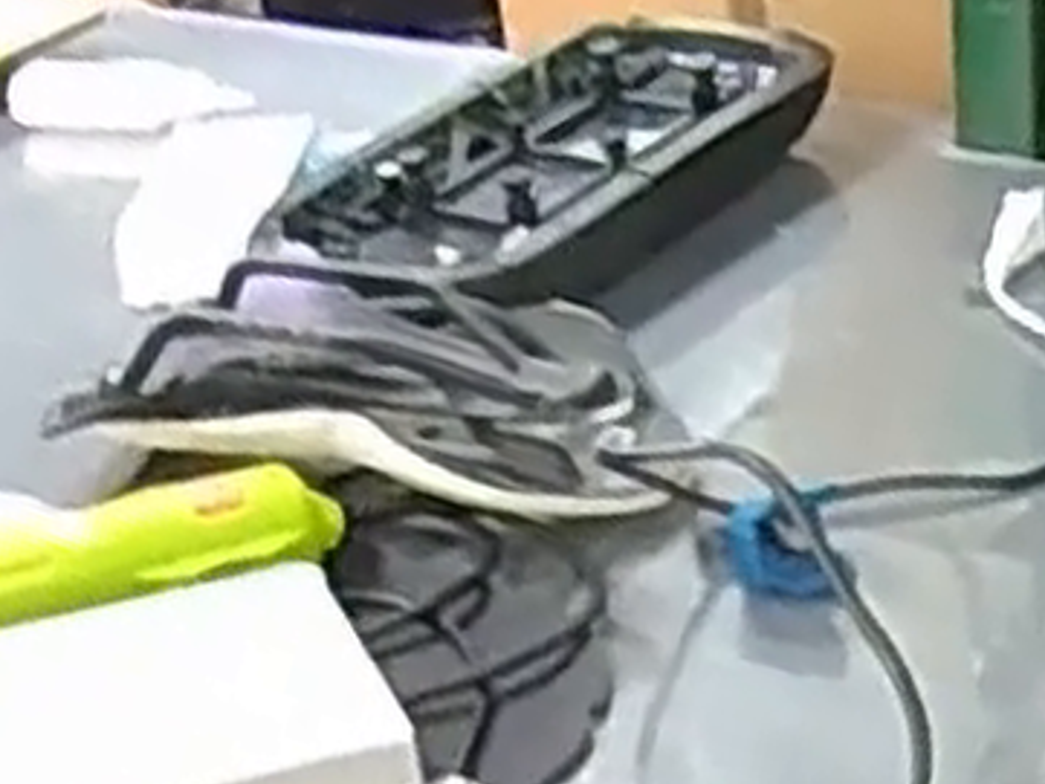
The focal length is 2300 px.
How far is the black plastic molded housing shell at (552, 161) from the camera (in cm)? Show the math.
Edge pixels: (275, 236), (829, 52)
Real size ≈ 25.8 cm
Size in the image = √((829 − 275)² + (236 − 52)²) = 584 px
Distance from the camera = focal length × real size / size in the image = 2300 × 25.8 / 584 = 101.6 cm
